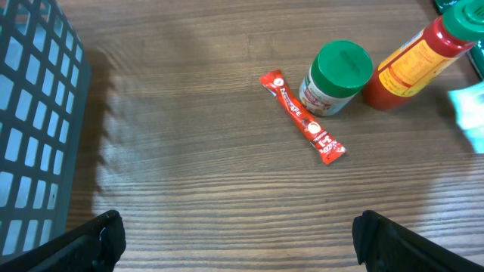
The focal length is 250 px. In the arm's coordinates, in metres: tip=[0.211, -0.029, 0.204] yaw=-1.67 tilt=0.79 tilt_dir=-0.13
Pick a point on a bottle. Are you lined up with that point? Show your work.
Bottle: at (411, 68)
Spot straight below the gripper: (235, 221)
Error right in the image ≈ 0.194 m
Error up in the image ≈ 0.165 m
Image right, in the arm's axes = (cos(yaw), sin(yaw)) = (cos(-1.67), sin(-1.67)) = (-0.099, -0.995)
Image up, in the arm's axes = (-sin(yaw), cos(yaw)) = (0.995, -0.099)
Move = error right × image right + error up × image up = 0.194 × (-0.099, -0.995) + 0.165 × (0.995, -0.099) = (0.145, -0.209) m
New position = tip + move = (0.211, -0.029) + (0.145, -0.209) = (0.356, -0.238) m
Distance to move = √(0.145² + (-0.209)²) = 0.254 m
Lined up (within 0.02 m)? 0.254 ≥ 0.02, so no
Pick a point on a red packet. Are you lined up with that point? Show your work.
Red packet: at (330, 148)
Spot straight below the gripper: (235, 221)
Error right in the image ≈ 0.122 m
Error up in the image ≈ 0.093 m
Image right, in the arm's axes = (cos(yaw), sin(yaw)) = (cos(-1.67), sin(-1.67)) = (-0.099, -0.995)
Image up, in the arm's axes = (-sin(yaw), cos(yaw)) = (0.995, -0.099)
Move = error right × image right + error up × image up = 0.122 × (-0.099, -0.995) + 0.093 × (0.995, -0.099) = (0.080, -0.131) m
New position = tip + move = (0.211, -0.029) + (0.080, -0.131) = (0.291, -0.160) m
Distance to move = √(0.080² + (-0.131)²) = 0.153 m
Lined up (within 0.02 m)? 0.153 ≥ 0.02, so no
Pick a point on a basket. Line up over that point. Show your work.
Basket: at (44, 65)
Spot straight below the gripper: (235, 221)
Error right in the image ≈ -0.194 m
Error up in the image ≈ 0.144 m
Image right, in the arm's axes = (cos(yaw), sin(yaw)) = (cos(-1.67), sin(-1.67)) = (-0.099, -0.995)
Image up, in the arm's axes = (-sin(yaw), cos(yaw)) = (0.995, -0.099)
Move = error right × image right + error up × image up = -0.194 × (-0.099, -0.995) + 0.144 × (0.995, -0.099) = (0.162, 0.179) m
New position = tip + move = (0.211, -0.029) + (0.162, 0.179) = (0.373, 0.150) m
Distance to move = √(0.162² + 0.179²) = 0.241 m
Lined up to begin with (within 0.02 m)? 0.241 ≥ 0.02, so no
